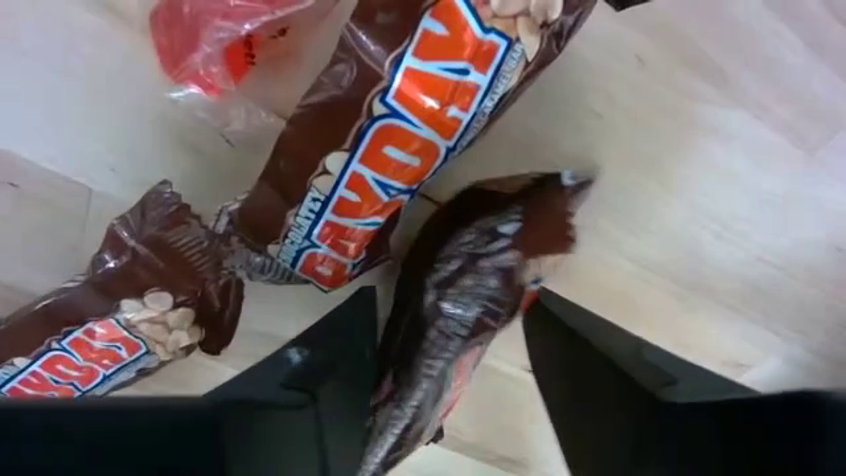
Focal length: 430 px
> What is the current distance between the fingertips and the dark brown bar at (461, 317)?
Around 21 mm, I'd say.
